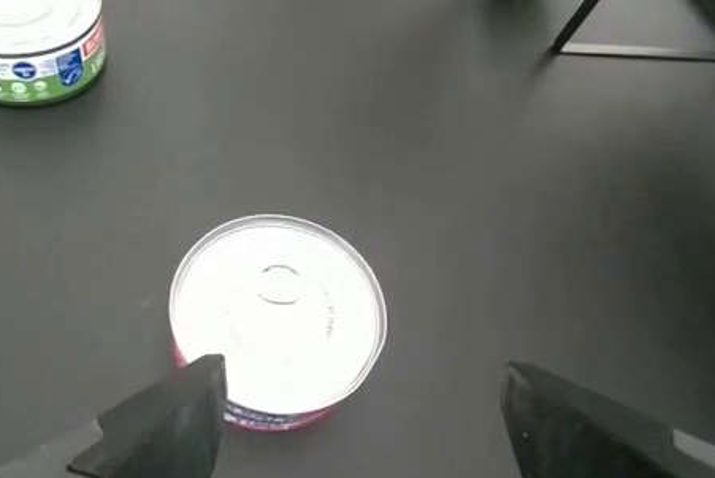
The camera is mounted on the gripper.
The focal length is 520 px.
- approach-axis distance from fingertips to the red tin at (276, 324) (millimetres): 86
- TCP lateral offset to the red tin at (276, 324) (millimetres; positive means right): -28
